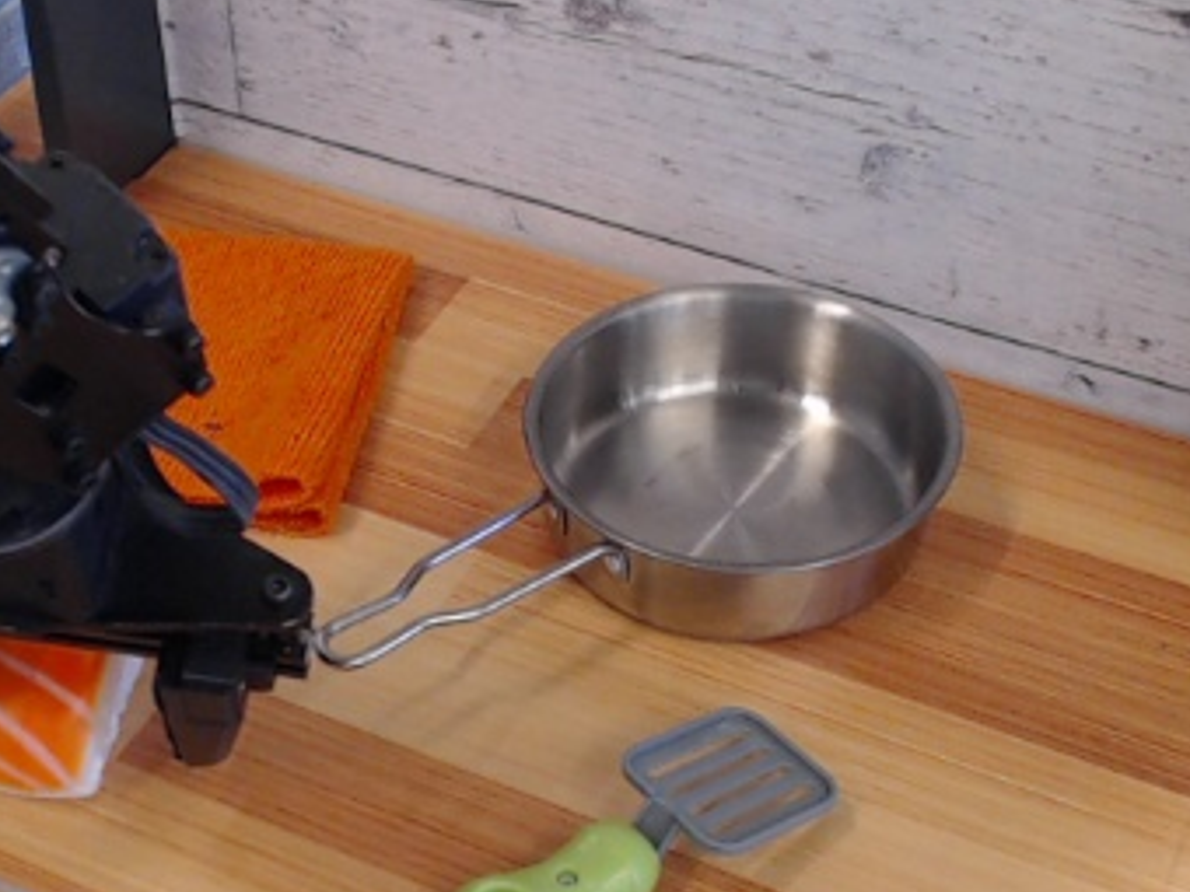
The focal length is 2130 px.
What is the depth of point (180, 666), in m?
0.394
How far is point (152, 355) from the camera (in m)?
0.314
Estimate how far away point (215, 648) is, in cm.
39.1
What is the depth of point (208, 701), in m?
0.393
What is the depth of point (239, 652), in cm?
39.1
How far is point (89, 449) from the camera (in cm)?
32.0
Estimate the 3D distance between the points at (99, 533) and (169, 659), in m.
0.033
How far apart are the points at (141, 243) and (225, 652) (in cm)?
9.7
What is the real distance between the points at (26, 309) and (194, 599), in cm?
10.6
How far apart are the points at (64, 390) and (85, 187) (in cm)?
3.4
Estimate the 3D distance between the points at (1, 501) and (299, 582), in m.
0.068
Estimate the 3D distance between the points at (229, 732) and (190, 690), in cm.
2.1
